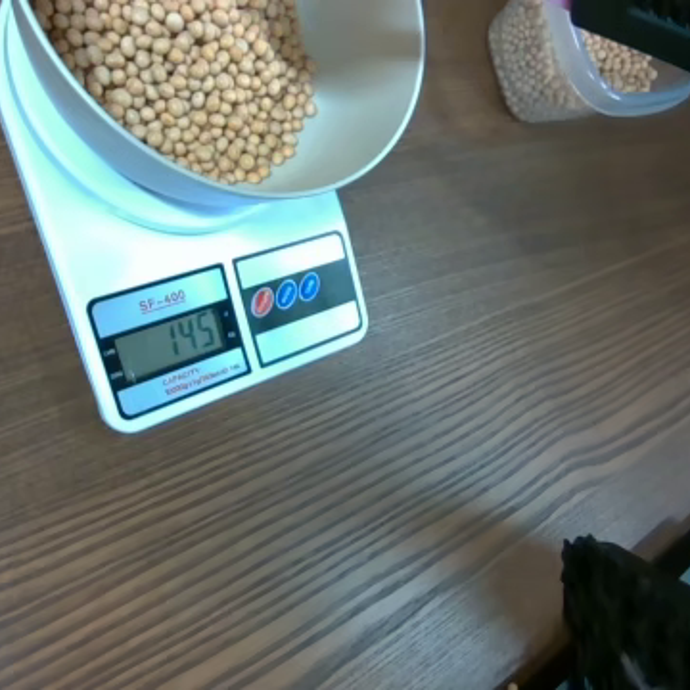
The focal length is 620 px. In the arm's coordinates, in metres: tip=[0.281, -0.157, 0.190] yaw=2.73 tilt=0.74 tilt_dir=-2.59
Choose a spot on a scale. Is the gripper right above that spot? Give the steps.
Scale: at (209, 294)
Where the gripper would land: (74, 474)
Offset right in the image ~ 0.055 m
Offset up in the image ~ 0.084 m
Image right, in the arm's axes = (cos(yaw), sin(yaw)) = (cos(2.73), sin(2.73)) = (-0.916, 0.400)
Image up, in the arm's axes = (-sin(yaw), cos(yaw)) = (-0.400, -0.916)
Move = offset right * image right + offset up * image up = 0.055 * (-0.916, 0.400) + 0.084 * (-0.400, -0.916) = (-0.084, -0.055) m
Target = tip + move = (0.281, -0.157) + (-0.084, -0.055) = (0.197, -0.212) m
Length of the move = sqrt((-0.084)**2 + (-0.055)**2) = 0.100 m
Lined up (within 0.02 m)? 0.100 >= 0.02, so no
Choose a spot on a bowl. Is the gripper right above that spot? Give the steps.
Bowl: at (363, 35)
Where the gripper would land: (74, 474)
Offset right in the image ~ 0.106 m
Offset up in the image ~ 0.200 m
Image right, in the arm's axes = (cos(yaw), sin(yaw)) = (cos(2.73), sin(2.73)) = (-0.916, 0.400)
Image up, in the arm's axes = (-sin(yaw), cos(yaw)) = (-0.400, -0.916)
Move = offset right * image right + offset up * image up = 0.106 * (-0.916, 0.400) + 0.200 * (-0.400, -0.916) = (-0.177, -0.141) m
Target = tip + move = (0.281, -0.157) + (-0.177, -0.141) = (0.104, -0.298) m
Length of the move = sqrt((-0.177)**2 + (-0.141)**2) = 0.226 m
Lined up (within 0.02 m)? 0.226 >= 0.02, so no
